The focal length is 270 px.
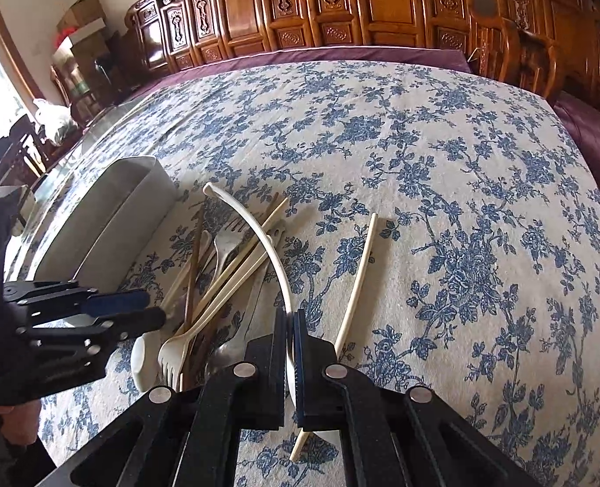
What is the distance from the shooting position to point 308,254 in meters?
0.214

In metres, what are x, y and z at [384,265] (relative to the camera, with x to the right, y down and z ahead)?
(0.064, 0.016, 0.195)

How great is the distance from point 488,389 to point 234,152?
1.167ft

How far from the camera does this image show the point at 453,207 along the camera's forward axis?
21.1 cm

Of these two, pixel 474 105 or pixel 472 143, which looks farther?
pixel 474 105

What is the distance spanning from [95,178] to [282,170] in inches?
16.43

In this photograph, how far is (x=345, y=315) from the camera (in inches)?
6.89

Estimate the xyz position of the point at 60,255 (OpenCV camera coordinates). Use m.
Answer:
(-0.306, 0.013, 0.244)

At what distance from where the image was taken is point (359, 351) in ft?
0.533

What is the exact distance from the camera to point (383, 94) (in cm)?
35.0

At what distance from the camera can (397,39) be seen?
2.647 ft

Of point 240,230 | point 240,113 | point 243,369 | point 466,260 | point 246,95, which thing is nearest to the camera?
point 243,369

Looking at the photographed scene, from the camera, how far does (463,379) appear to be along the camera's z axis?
0.134 metres

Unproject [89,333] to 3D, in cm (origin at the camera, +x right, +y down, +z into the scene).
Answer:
(-11.9, 5.1, 11.2)

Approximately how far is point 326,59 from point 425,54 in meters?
0.366

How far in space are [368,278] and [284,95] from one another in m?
0.350

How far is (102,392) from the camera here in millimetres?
168

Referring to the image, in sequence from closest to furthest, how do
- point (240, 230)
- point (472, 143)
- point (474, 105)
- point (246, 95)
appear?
1. point (240, 230)
2. point (472, 143)
3. point (474, 105)
4. point (246, 95)

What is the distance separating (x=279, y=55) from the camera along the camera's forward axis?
934mm

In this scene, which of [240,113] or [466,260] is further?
[240,113]

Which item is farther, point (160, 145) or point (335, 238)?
point (160, 145)

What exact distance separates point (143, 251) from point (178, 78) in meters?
1.373

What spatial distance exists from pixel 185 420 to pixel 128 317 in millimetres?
118
